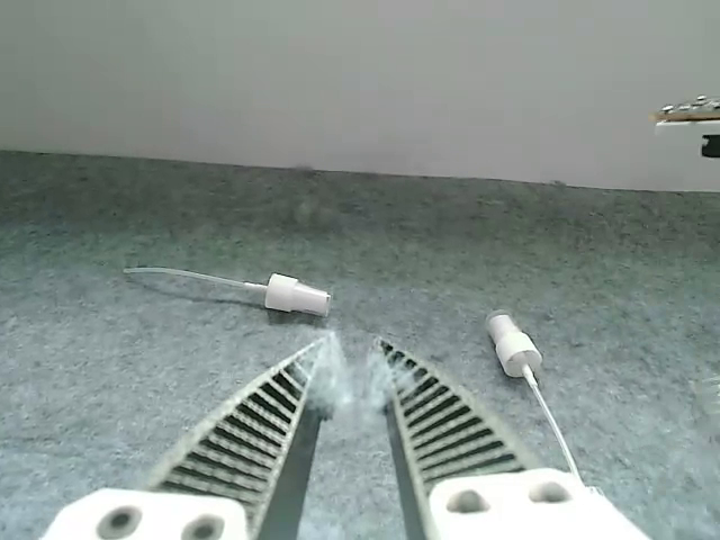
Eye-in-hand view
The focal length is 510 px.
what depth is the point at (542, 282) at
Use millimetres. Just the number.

381

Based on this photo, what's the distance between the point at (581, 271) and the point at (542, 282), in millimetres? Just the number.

37

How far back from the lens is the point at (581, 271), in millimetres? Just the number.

394

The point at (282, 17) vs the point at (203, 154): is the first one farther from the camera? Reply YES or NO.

NO

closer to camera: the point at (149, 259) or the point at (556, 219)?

point at (149, 259)

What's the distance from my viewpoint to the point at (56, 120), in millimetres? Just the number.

465

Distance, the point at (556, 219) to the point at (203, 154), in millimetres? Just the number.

331

